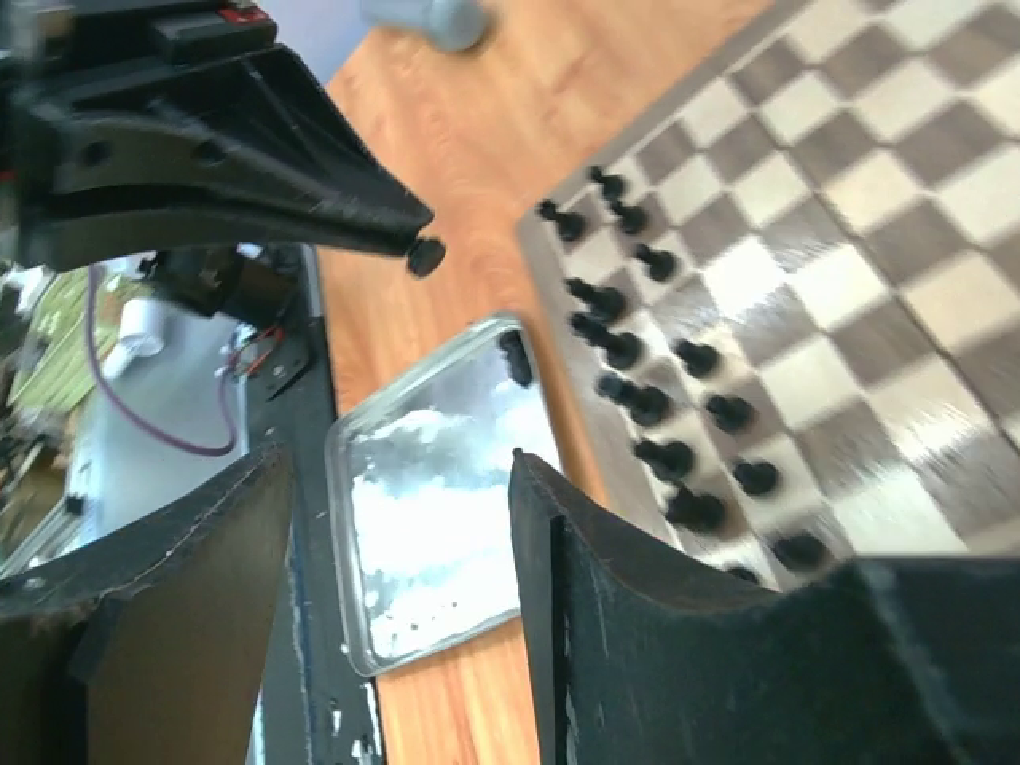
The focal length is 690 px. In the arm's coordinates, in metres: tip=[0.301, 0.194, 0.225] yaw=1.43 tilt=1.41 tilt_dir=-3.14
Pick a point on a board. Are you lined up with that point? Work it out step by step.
Board: pixel (904, 241)
Where the gripper would land if lowered vertically: (732, 584)
Gap right in the picture: about 0.094 m
Gap up in the picture: about 0.117 m
Picture right, in the arm's axes = (cos(yaw), sin(yaw)) = (cos(1.43), sin(1.43)) = (0.140, 0.990)
Picture up, in the arm's axes = (-sin(yaw), cos(yaw)) = (-0.990, 0.140)
Move = gap right * picture right + gap up * picture up = 0.094 * (0.140, 0.990) + 0.117 * (-0.990, 0.140) = (-0.103, 0.109) m
New position = tip + move = (0.301, 0.194) + (-0.103, 0.109) = (0.198, 0.303) m
Distance to move = sqrt((-0.103)^2 + 0.109^2) = 0.150 m
Lined up (within 0.02 m)? 0.150 >= 0.02, so no
